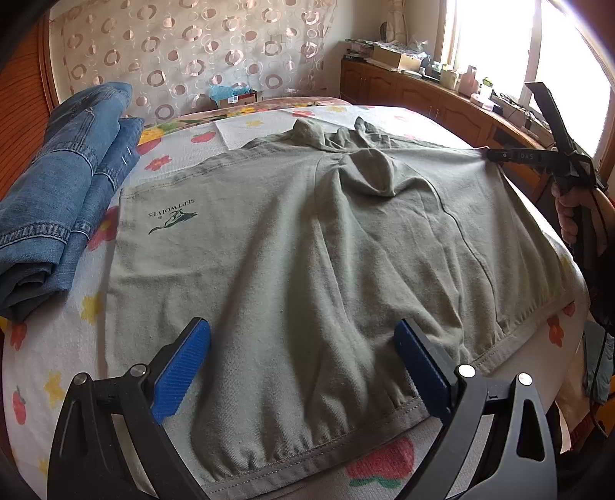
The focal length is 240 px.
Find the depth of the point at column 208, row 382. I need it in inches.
around 3.6 in
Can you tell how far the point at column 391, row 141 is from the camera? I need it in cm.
around 24.2 cm
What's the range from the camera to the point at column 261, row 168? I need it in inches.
around 7.8 in
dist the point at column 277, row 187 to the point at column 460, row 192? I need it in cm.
around 17.4 cm
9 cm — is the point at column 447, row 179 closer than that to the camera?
no
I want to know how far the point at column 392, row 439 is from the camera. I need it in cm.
around 8.0 cm
